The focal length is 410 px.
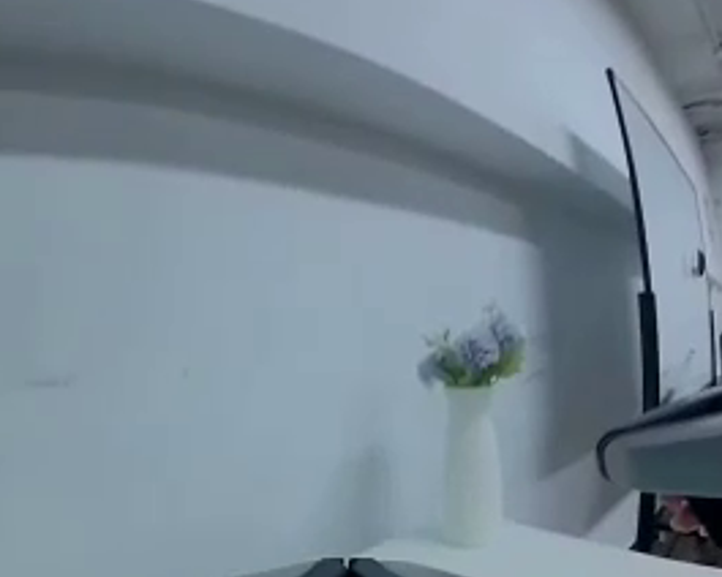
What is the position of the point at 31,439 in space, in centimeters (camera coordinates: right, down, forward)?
(-40.0, 17.2, 39.0)

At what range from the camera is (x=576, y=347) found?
49.23 inches

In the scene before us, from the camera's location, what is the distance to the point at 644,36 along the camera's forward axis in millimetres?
2568

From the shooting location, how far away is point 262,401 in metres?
0.587

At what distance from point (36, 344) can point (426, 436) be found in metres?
0.683

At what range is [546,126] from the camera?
38.72 inches

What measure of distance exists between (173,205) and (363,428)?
47.8 centimetres

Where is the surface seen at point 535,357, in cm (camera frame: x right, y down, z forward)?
(48.3, 18.3, 108.0)

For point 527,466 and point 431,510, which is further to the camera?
point 527,466

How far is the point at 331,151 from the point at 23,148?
0.496 meters

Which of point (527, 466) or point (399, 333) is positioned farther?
point (527, 466)

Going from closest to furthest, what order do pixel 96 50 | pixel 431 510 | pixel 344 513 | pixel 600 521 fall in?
1. pixel 96 50
2. pixel 344 513
3. pixel 431 510
4. pixel 600 521

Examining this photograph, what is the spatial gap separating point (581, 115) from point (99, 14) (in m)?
1.281

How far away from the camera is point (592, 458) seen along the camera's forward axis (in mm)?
1265

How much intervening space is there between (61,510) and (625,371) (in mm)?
1880

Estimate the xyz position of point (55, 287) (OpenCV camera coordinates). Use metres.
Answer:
(-0.381, -0.012, 0.445)

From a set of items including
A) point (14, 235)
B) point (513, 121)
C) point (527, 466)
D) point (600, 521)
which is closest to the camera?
point (14, 235)

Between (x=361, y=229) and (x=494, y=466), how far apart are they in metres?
0.467

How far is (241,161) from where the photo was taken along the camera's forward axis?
0.637m

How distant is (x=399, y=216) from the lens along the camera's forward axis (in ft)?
2.723

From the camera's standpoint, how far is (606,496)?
4.371 ft

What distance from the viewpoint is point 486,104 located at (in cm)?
80.8

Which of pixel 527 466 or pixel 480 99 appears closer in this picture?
pixel 480 99
